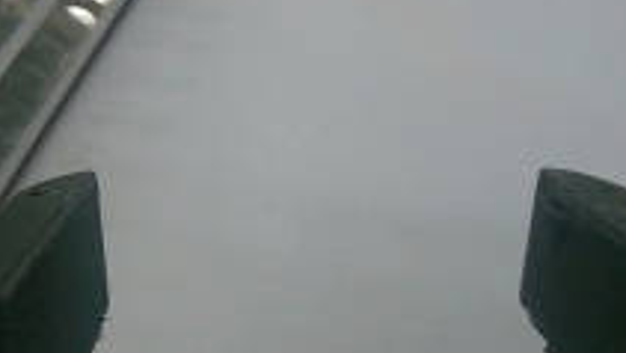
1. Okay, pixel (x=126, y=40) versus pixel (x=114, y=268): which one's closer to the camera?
Pixel (x=114, y=268)
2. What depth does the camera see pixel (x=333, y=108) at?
246 mm
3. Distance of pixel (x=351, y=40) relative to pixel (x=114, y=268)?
138 mm
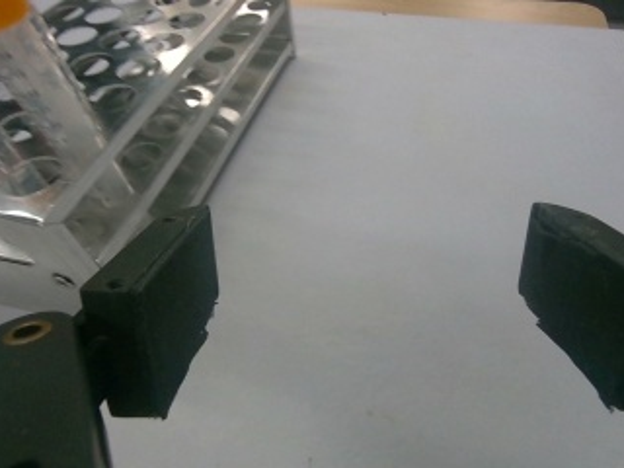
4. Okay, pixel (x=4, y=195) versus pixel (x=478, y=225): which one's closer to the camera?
Pixel (x=4, y=195)
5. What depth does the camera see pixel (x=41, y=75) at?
137 mm
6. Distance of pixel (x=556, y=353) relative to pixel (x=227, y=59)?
227 mm
